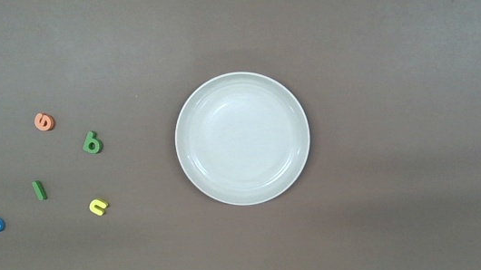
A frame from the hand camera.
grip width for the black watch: Not in this picture.
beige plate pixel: [242, 138]
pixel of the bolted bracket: Bolted bracket not found.
